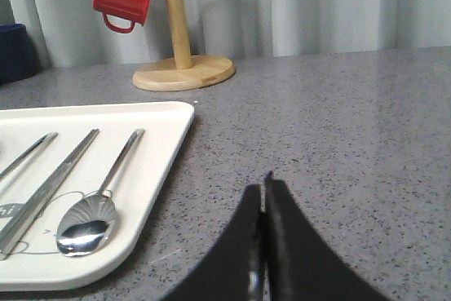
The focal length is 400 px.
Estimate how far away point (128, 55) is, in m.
0.700
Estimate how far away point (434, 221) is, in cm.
26.1
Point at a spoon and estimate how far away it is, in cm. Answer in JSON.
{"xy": [86, 227], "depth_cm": 26.5}
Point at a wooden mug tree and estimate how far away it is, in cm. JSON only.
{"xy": [185, 71], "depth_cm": 58.4}
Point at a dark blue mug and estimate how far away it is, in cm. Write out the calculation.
Pixel: (19, 56)
Edges: (19, 24), (19, 79)
Span in pixels = 79 - 24 = 55 px
True span: about 8.6 cm
Depth = focal length * true span / span in pixels = 400 * 8.6 / 55 = 62.5 cm
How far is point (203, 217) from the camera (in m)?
0.281
